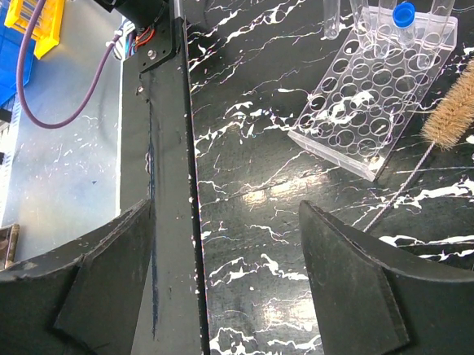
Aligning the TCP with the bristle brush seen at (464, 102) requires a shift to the right.
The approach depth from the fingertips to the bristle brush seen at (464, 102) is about 10.1 cm.
